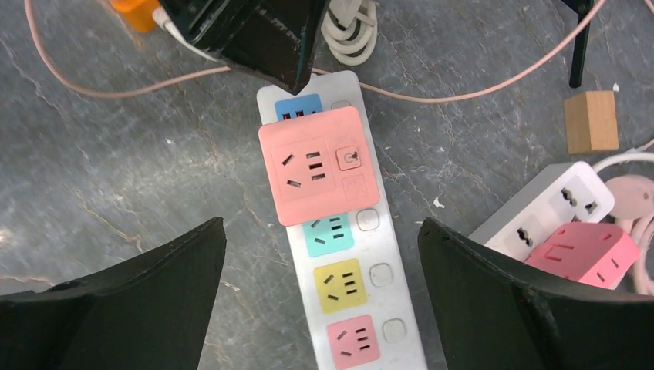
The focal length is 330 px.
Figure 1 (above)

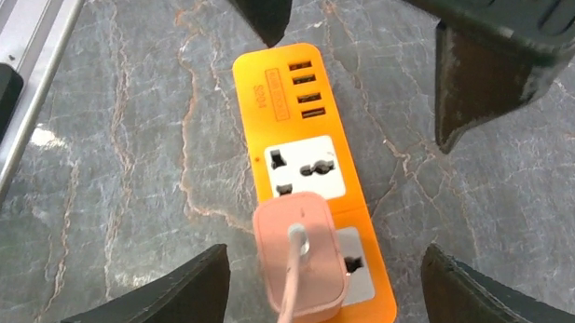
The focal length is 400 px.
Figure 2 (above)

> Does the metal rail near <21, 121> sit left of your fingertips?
Yep
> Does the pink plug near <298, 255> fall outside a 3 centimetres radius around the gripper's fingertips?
Nope
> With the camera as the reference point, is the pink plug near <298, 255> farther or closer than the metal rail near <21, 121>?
closer
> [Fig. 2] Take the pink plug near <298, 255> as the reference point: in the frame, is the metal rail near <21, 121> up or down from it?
up
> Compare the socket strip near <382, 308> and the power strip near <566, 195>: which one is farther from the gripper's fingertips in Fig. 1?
power strip
